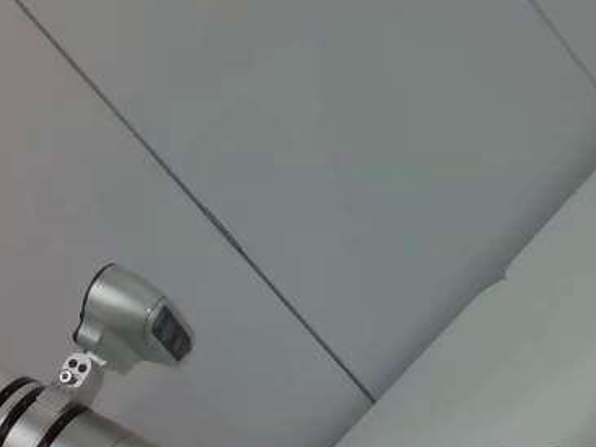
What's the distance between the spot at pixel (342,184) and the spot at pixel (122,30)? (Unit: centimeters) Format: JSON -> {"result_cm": 24}
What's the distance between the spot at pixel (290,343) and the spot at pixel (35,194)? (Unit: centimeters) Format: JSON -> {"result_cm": 25}
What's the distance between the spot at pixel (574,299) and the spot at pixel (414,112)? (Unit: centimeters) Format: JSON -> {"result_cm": 27}
